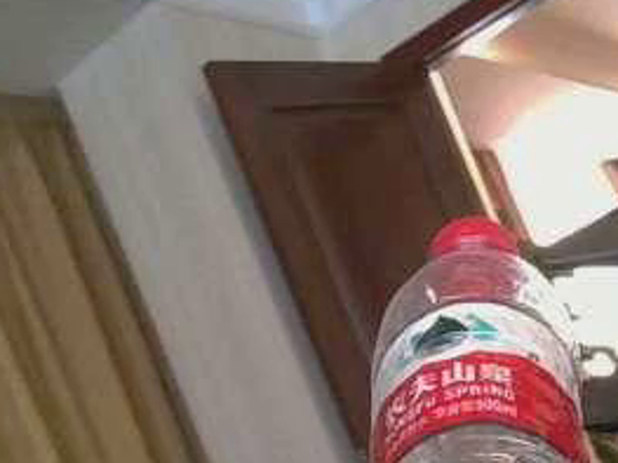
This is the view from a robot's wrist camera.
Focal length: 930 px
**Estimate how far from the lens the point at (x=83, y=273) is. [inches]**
120.1 inches from the camera.

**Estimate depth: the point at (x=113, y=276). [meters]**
Maybe 3.119 meters.

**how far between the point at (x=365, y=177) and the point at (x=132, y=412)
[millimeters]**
I'd say 1068 millimeters.

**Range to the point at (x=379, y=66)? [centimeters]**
280.2 centimeters.

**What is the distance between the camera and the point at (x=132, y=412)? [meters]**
Its depth is about 2.935 meters.

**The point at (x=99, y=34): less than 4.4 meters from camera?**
Yes

